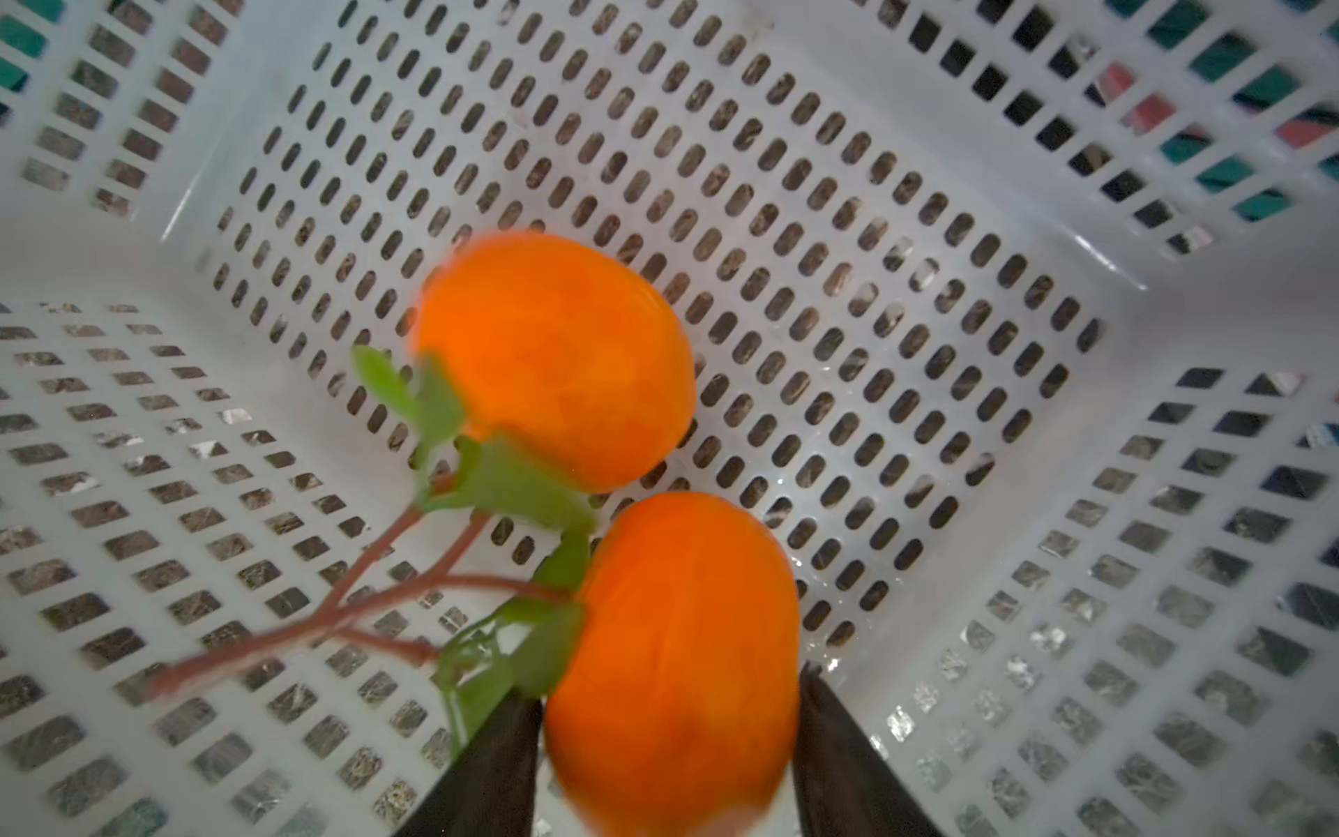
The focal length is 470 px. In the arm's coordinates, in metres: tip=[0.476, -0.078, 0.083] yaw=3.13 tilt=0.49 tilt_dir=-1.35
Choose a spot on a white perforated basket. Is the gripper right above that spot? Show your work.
White perforated basket: at (1006, 309)
Where the gripper would land: (665, 698)
Offset right in the image ≈ 0.097 m
Offset up in the image ≈ 0.087 m
Image right, in the arm's axes = (cos(yaw), sin(yaw)) = (cos(3.13), sin(3.13)) = (-1.000, 0.012)
Image up, in the arm's axes = (-sin(yaw), cos(yaw)) = (-0.012, -1.000)
Move = offset right · image right + offset up · image up = 0.097 · (-1.000, 0.012) + 0.087 · (-0.012, -1.000) = (-0.098, -0.086) m
Goal = tip + move = (0.476, -0.078) + (-0.098, -0.086) = (0.378, -0.164) m
Distance to move = √((-0.098)² + (-0.086)²) = 0.130 m
Lined up (within 0.02 m)? 0.130 ≥ 0.02, so no
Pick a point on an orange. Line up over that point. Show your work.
Orange: at (676, 699)
Where the gripper would land: (665, 698)
Offset right in the image ≈ 0.004 m
Offset up in the image ≈ 0.009 m
Image right, in the arm's axes = (cos(yaw), sin(yaw)) = (cos(3.13), sin(3.13)) = (-1.000, 0.012)
Image up, in the arm's axes = (-sin(yaw), cos(yaw)) = (-0.012, -1.000)
Move = offset right · image right + offset up · image up = 0.004 · (-1.000, 0.012) + 0.009 · (-0.012, -1.000) = (-0.004, -0.009) m
Goal = tip + move = (0.476, -0.078) + (-0.004, -0.009) = (0.472, -0.087) m
Distance to move = √((-0.004)² + (-0.009)²) = 0.010 m
Lined up to begin with (within 0.02 m)? 0.010 < 0.02, so yes
